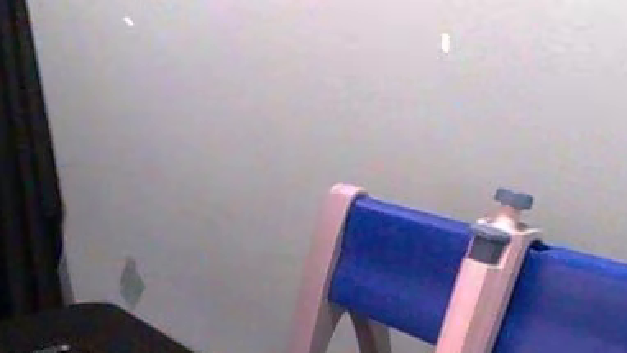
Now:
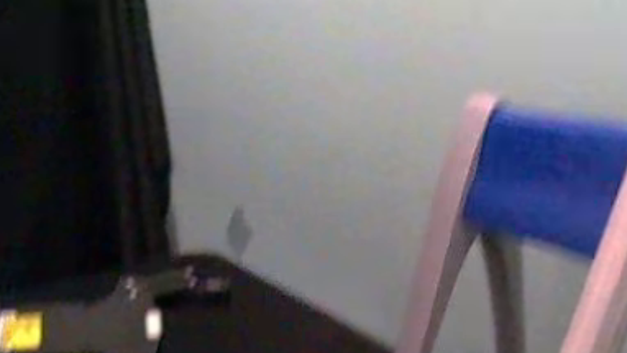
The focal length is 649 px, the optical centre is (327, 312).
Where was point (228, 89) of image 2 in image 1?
[119, 143]
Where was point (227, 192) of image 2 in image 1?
[119, 244]
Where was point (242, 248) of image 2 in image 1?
[135, 299]
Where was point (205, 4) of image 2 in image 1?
[94, 58]
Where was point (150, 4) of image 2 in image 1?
[38, 52]
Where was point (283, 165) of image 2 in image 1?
[173, 220]
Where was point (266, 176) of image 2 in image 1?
[157, 230]
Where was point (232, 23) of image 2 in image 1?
[121, 80]
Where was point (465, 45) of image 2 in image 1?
[338, 122]
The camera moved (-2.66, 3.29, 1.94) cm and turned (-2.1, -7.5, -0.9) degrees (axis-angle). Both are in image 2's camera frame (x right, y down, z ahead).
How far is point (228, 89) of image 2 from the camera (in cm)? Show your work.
In image 1: (119, 143)
Lens distortion: small
With the camera's turn undone = (119, 143) rotated by (2.1, 7.5, 0.9) degrees = (211, 121)
Parallax in y = 121 - 89 = 32 px
Pixels from centre = 121 - 312 = -191 px
Depth = (focal length · move down - pixels from centre · move ahead) / parallax = (649 · 3.29 - (-191) · 1.94) / 32 = (2135.21 - (-370.54)) / 32 = 2505.75 / 32 = 78.3 cm
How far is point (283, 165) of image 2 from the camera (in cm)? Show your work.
In image 1: (173, 220)
Lens distortion: small
With the camera's turn undone = (173, 220) rotated by (2.1, 7.5, 0.9) degrees = (262, 196)
Parallax in y = 196 - 165 = 31 px
Pixels from centre = 196 - 312 = -116 px
Depth = (focal length · move down - pixels from centre · move ahead) / parallax = (649 · 3.29 - (-116) · 1.94) / 31 = (2135.21 - (-225.04)) / 31 = 2360.25 / 31 = 76.1 cm
